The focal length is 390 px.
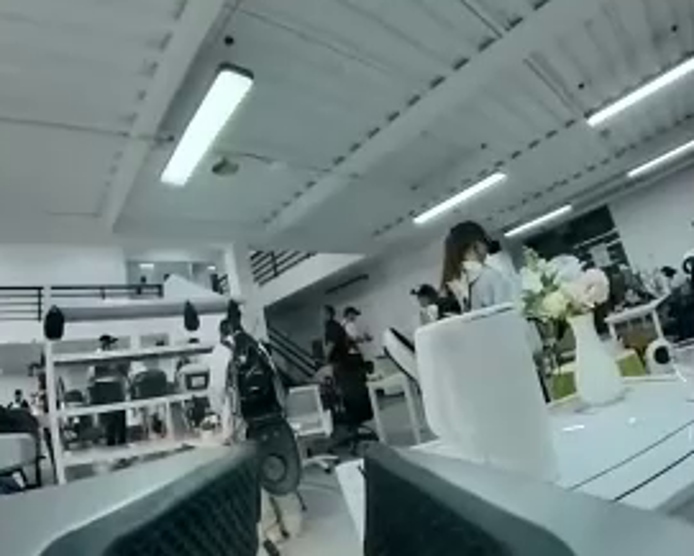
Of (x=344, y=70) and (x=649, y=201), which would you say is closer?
(x=344, y=70)

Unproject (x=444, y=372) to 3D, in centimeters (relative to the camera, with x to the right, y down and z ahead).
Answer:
(13.0, 12.6, 50.8)

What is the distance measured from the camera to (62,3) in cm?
137.8

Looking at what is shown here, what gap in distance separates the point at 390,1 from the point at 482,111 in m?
1.71

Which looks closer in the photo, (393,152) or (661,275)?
(393,152)

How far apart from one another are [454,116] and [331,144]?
3.870 ft

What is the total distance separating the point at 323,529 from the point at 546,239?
16.918ft

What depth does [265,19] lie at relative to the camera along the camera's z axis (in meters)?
1.92

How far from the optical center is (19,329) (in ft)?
15.91

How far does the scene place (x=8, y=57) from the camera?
4.955 feet

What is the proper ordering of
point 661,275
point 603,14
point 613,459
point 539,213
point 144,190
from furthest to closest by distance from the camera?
point 539,213 → point 661,275 → point 144,190 → point 603,14 → point 613,459

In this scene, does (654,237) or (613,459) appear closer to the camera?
(613,459)

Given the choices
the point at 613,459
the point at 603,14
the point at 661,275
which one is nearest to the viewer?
the point at 613,459

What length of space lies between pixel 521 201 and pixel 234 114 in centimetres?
460.1

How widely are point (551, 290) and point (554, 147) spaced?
4.37 m

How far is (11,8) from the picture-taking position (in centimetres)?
126.4

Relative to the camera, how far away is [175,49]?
1.82 metres

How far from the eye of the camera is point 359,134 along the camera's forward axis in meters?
3.34

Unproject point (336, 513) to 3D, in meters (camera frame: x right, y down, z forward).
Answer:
(-0.046, 1.733, 2.622)

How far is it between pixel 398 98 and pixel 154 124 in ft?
6.20

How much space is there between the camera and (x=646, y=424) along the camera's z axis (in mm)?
583

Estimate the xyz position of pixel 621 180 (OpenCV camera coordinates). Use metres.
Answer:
(3.753, -1.268, 4.674)

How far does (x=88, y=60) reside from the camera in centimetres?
177.6
